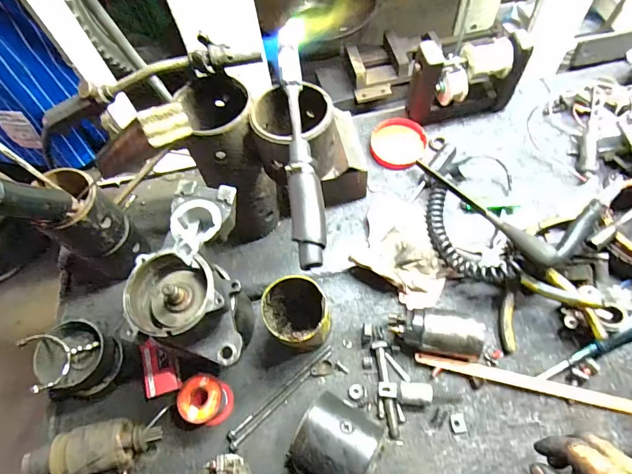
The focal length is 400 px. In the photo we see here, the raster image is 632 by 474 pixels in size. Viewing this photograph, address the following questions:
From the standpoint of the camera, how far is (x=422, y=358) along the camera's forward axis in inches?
20.04

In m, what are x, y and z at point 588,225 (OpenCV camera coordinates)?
(0.315, -0.013, 0.465)

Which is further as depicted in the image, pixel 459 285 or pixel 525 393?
pixel 459 285

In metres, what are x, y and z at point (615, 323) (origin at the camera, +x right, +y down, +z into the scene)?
(0.358, 0.103, 0.480)

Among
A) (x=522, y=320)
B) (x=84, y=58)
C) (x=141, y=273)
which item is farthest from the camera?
(x=522, y=320)

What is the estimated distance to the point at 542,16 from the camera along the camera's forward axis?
2.413 ft

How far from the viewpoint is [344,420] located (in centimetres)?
42.8

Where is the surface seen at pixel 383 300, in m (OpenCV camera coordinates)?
(0.092, 0.087, 0.550)

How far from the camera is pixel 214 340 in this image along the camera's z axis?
0.423m

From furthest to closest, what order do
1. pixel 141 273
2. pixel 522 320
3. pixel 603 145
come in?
pixel 603 145, pixel 522 320, pixel 141 273

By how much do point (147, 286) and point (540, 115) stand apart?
635mm

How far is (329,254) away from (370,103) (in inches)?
17.94

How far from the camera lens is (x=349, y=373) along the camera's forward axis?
0.517 metres

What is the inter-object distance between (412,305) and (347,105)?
54.4 centimetres

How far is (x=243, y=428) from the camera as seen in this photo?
0.490 metres

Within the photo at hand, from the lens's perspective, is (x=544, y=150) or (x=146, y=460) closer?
(x=146, y=460)

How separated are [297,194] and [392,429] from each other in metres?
0.314

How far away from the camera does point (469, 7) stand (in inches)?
38.07

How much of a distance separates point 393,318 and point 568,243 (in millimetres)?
225

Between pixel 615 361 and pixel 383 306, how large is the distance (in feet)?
0.937

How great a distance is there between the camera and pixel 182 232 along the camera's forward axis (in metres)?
0.438

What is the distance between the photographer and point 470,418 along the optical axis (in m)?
0.481
